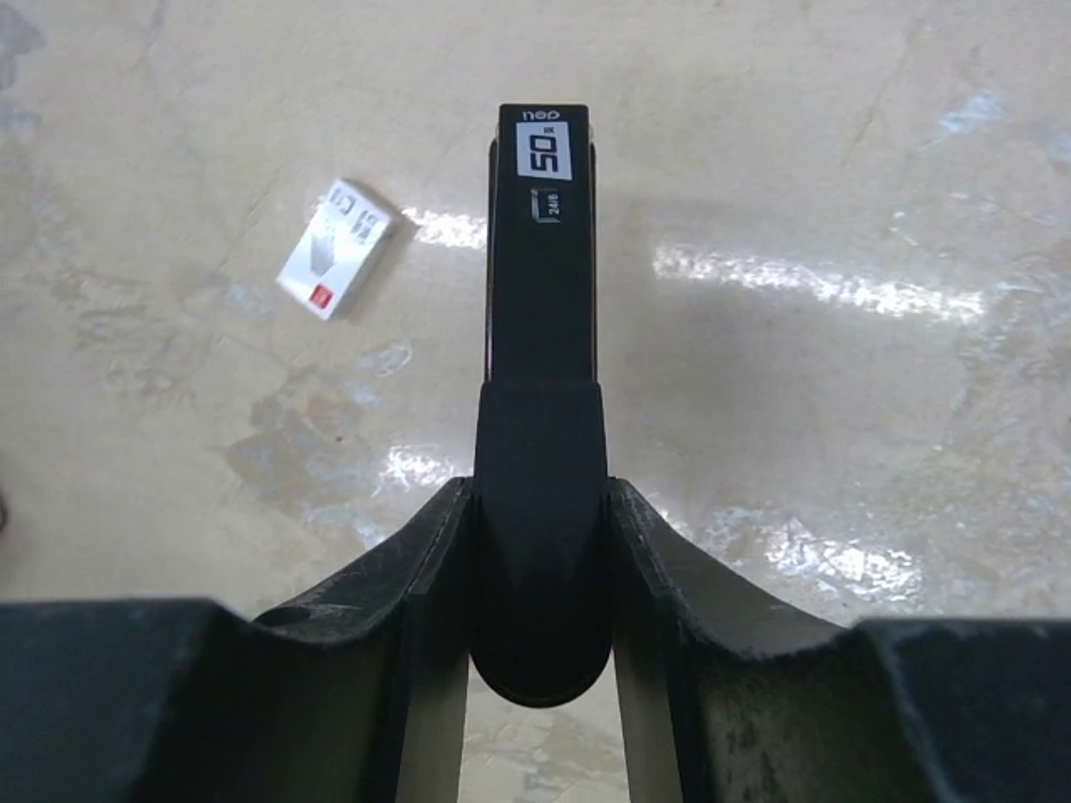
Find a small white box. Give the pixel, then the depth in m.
column 337, row 250, 0.278 m
